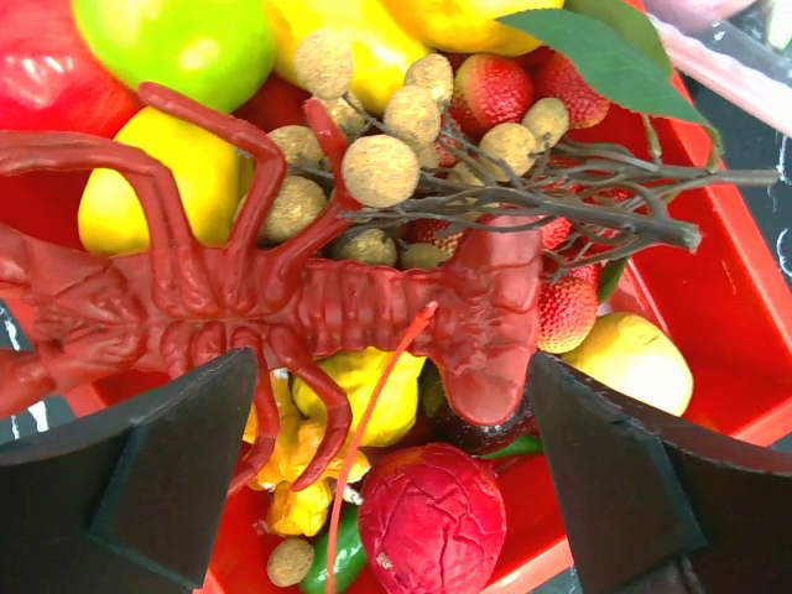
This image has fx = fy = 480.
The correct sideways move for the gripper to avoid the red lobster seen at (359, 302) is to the right.
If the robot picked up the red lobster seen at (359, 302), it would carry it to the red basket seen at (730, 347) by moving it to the right in the frame.
